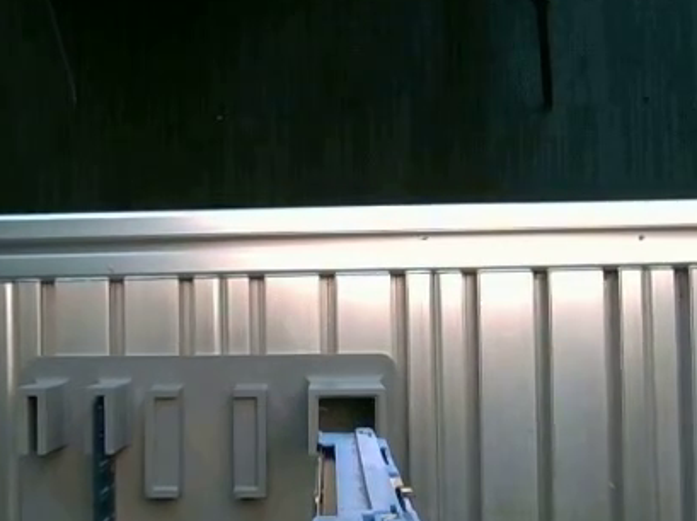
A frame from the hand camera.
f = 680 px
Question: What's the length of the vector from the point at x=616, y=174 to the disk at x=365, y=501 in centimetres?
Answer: 113.8 centimetres

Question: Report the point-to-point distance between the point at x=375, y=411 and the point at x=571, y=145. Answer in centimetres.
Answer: 97.0 centimetres

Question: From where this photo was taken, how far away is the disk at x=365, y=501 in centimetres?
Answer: 17.4 centimetres

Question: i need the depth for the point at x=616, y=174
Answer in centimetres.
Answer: 119.4 centimetres

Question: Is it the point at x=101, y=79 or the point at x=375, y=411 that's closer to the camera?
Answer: the point at x=375, y=411

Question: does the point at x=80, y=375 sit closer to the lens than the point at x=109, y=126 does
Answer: yes

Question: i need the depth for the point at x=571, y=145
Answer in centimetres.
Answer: 119.5 centimetres

